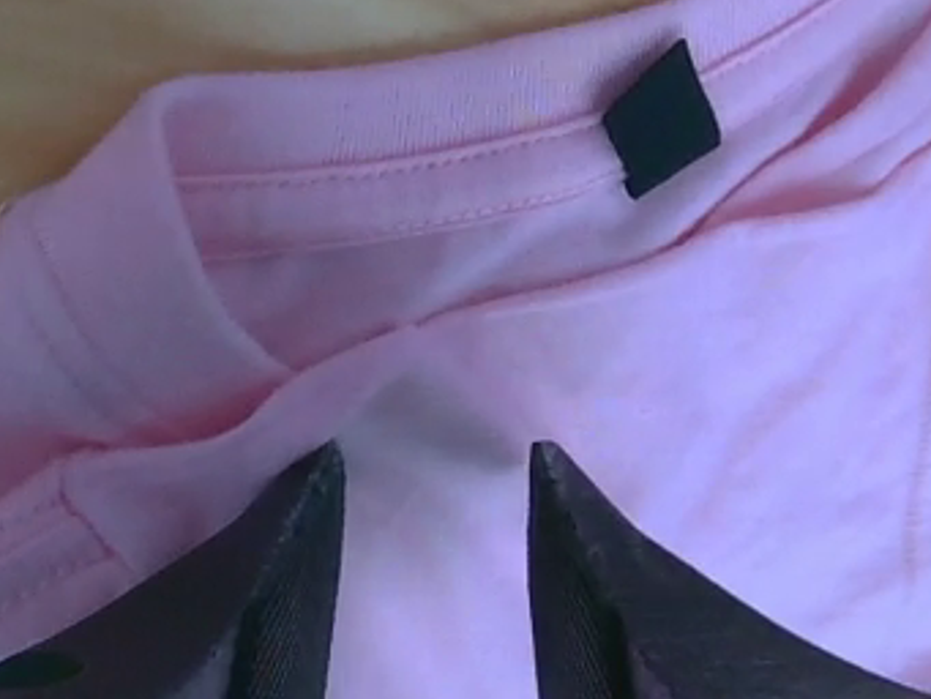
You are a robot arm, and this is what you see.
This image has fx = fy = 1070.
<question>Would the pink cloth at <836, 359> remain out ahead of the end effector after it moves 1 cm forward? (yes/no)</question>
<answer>yes</answer>
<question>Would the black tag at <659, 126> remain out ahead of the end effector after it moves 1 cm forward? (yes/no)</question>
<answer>yes</answer>
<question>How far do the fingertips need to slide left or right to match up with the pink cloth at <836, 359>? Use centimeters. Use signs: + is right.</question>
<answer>7.0</answer>
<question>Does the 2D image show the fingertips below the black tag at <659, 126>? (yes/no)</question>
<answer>yes</answer>
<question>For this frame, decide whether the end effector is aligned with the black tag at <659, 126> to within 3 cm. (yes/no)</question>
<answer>no</answer>
